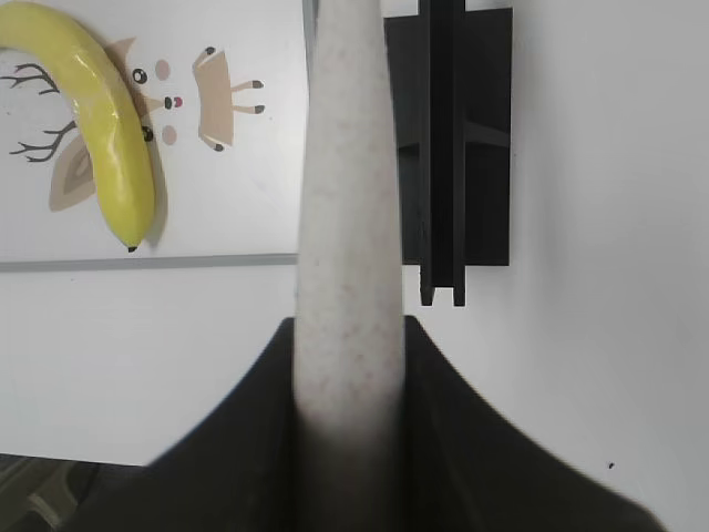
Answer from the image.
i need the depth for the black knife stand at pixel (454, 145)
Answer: Somewhere near 23.0 cm.
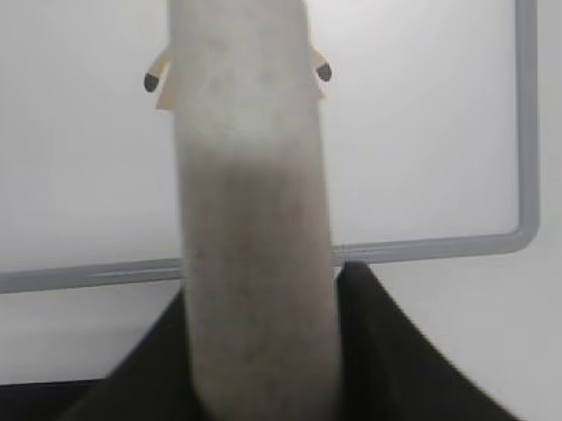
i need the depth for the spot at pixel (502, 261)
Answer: Somewhere near 26.8 cm.
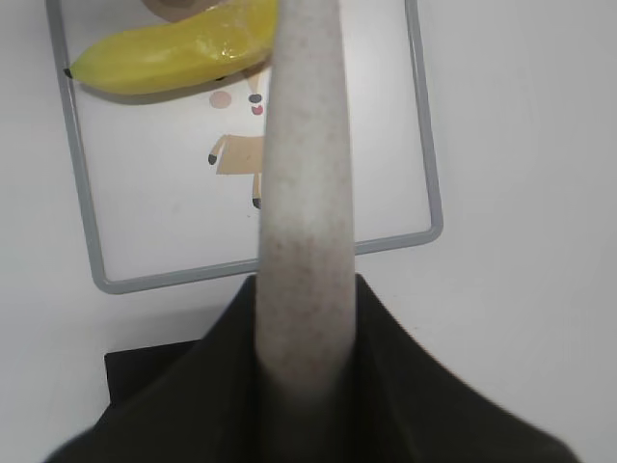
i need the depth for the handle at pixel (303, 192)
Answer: Somewhere near 8.2 cm.
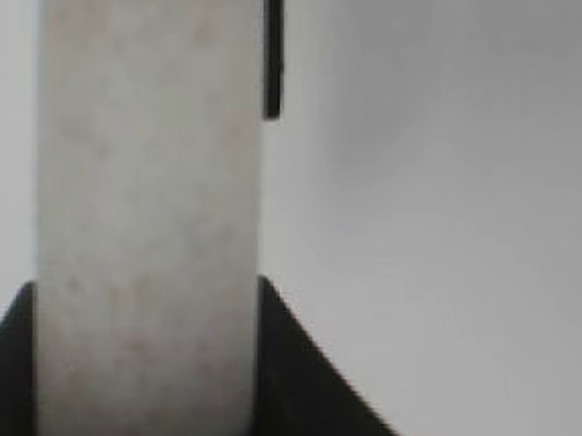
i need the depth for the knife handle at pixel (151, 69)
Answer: Somewhere near 7.0 cm.
